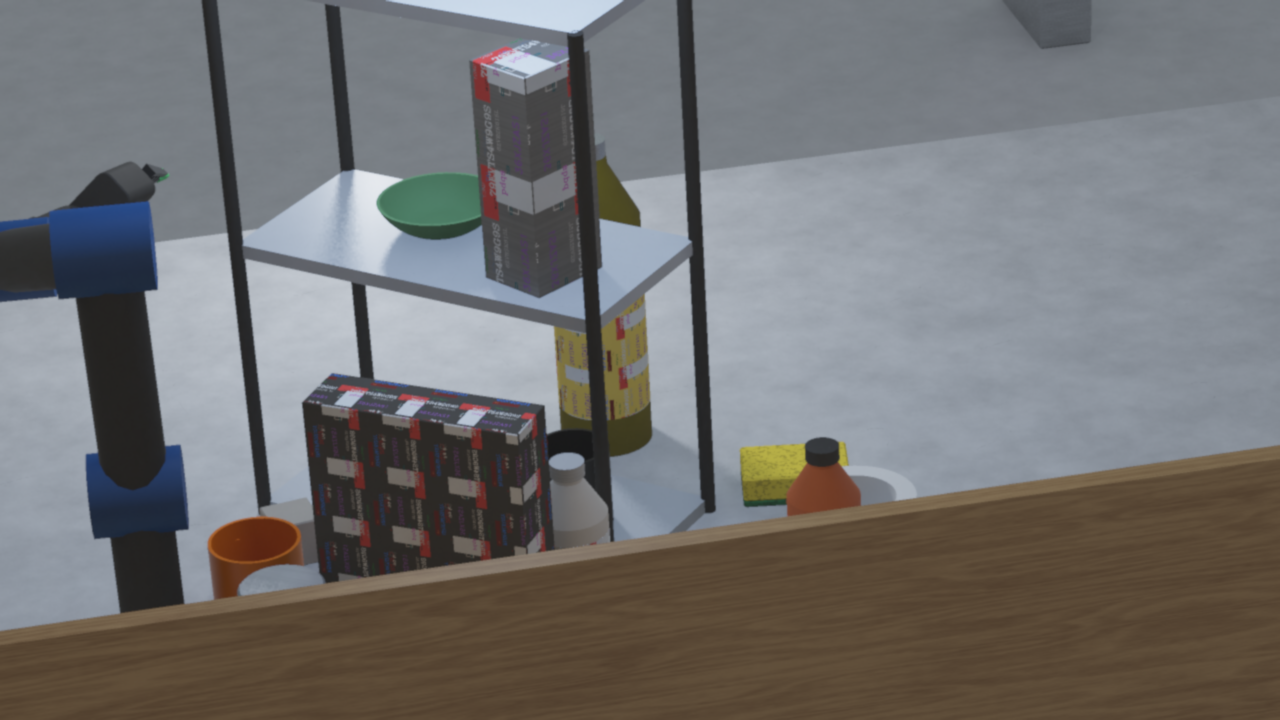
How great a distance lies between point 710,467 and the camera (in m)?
3.41

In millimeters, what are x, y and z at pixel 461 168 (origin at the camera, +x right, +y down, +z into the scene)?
(-278, -298, 5783)

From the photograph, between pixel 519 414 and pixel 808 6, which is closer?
pixel 519 414

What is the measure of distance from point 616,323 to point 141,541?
1.842 ft

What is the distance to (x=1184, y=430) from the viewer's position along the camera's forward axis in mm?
3525

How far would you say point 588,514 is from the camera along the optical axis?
3188mm

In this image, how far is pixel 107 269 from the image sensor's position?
2.96 metres

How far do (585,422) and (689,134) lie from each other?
1.254 feet

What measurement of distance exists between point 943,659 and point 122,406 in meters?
0.73

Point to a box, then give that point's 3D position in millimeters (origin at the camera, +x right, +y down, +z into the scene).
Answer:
(529,166), at (-94, -164, 3157)

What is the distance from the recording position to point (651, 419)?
356.1 centimetres

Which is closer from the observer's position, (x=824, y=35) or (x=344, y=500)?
(x=344, y=500)

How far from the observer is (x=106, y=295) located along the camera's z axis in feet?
9.78

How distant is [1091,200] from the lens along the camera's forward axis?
3991mm

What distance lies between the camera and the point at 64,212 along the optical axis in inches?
117.07

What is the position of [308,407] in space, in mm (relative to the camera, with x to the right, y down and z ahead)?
(-274, 39, 3074)

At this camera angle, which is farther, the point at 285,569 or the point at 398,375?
the point at 398,375

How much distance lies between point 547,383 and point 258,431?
1.192 ft
